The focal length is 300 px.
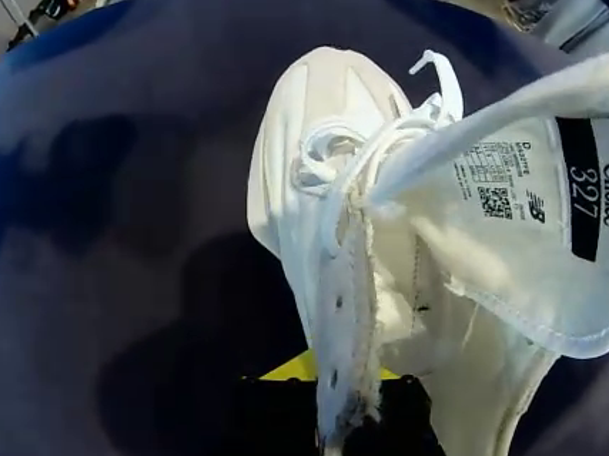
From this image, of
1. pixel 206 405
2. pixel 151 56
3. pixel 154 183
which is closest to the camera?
pixel 206 405

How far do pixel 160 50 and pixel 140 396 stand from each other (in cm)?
26.7

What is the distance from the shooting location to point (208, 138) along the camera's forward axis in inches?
7.57

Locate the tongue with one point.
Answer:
(551, 225)

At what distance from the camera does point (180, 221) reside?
7.07 inches

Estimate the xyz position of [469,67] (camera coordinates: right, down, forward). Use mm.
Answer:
(155, -157, 229)

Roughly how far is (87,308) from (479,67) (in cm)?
39.1

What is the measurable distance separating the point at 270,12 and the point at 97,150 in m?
0.188

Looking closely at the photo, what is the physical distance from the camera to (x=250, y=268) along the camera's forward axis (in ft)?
0.580

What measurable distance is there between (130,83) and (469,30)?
341 millimetres

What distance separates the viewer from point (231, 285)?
174 mm

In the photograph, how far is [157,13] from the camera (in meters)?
0.217

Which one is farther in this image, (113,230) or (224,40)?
(224,40)

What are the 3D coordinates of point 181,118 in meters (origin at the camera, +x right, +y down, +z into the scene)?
(-0.089, -0.078, 0.194)

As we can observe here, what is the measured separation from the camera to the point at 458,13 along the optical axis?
0.816 ft

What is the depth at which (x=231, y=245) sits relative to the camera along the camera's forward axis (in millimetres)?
179

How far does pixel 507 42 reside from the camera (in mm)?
249

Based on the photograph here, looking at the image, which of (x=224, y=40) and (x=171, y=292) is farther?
(x=224, y=40)
